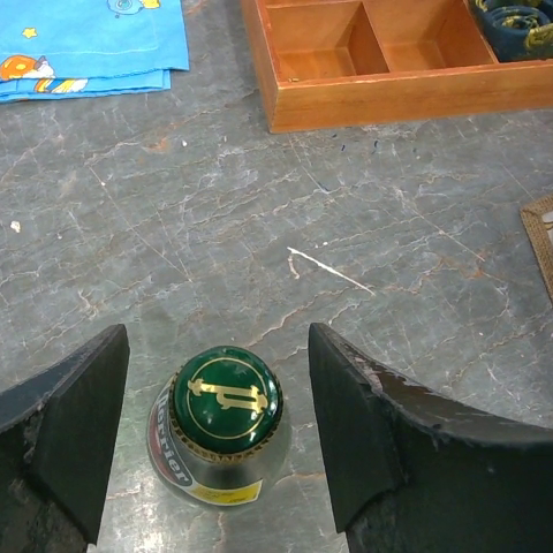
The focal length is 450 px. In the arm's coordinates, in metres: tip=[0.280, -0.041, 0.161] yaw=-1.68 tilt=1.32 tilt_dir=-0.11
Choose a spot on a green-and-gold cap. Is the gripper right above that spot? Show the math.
Green-and-gold cap: pixel (225, 392)
Going straight down, the gripper lands at: (215, 407)
Error right in the picture: about 0.002 m
Error up in the picture: about -0.027 m, ignoring height (the point only appears above the landing spot because of the viewpoint)
Picture right, in the arm's axes = (cos(yaw), sin(yaw)) = (cos(-1.68), sin(-1.68)) = (-0.109, -0.994)
Picture up, in the arm's axes = (-sin(yaw), cos(yaw)) = (0.994, -0.109)
Move = error right * picture right + error up * picture up = 0.002 * (-0.109, -0.994) + (-0.027) * (0.994, -0.109) = (-0.027, 0.001) m
Goal = tip + move = (0.280, -0.041) + (-0.027, 0.001) = (0.253, -0.040) m
Length of the move = sqrt((-0.027)^2 + 0.001^2) = 0.027 m
Lined up (within 0.02 m)? 0.027 >= 0.02, so no
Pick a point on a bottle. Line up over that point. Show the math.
Bottle: pixel (218, 421)
Going straight down, the gripper lands at: (215, 407)
Error right in the picture: about 0.000 m
Error up in the picture: about -0.033 m
Picture right, in the arm's axes = (cos(yaw), sin(yaw)) = (cos(-1.68), sin(-1.68)) = (-0.109, -0.994)
Picture up, in the arm's axes = (-sin(yaw), cos(yaw)) = (0.994, -0.109)
Move = error right * picture right + error up * picture up = 0.000 * (-0.109, -0.994) + (-0.033) * (0.994, -0.109) = (-0.033, 0.004) m
Goal = tip + move = (0.280, -0.041) + (-0.033, 0.004) = (0.247, -0.037) m
Length of the move = sqrt((-0.033)^2 + 0.004^2) = 0.033 m
Lined up to begin with (within 0.02 m)? 0.033 >= 0.02, so no
